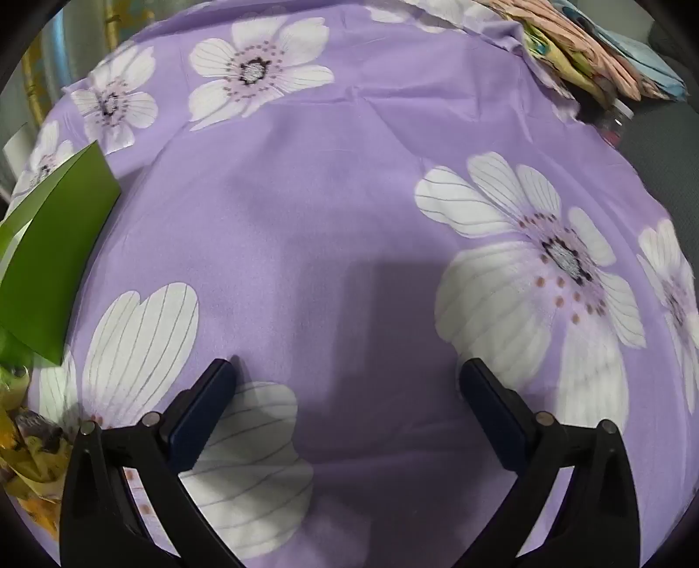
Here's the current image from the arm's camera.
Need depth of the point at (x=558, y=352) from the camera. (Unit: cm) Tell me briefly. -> Around 11.1 centimeters.
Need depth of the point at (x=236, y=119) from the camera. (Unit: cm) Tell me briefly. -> Around 25.7 centimeters.
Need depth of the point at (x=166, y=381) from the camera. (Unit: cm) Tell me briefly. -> Around 9.9 centimeters.
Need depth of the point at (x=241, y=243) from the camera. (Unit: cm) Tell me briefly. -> Around 14.2 centimeters.
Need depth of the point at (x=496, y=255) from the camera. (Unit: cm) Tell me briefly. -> Around 14.0 centimeters.
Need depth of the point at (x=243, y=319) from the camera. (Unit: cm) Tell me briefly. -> Around 11.8 centimeters.
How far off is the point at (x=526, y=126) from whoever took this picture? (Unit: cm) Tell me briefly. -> 27.9 centimeters, roughly.
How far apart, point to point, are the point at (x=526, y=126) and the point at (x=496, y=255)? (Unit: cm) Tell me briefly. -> I'd say 31.0 centimeters.
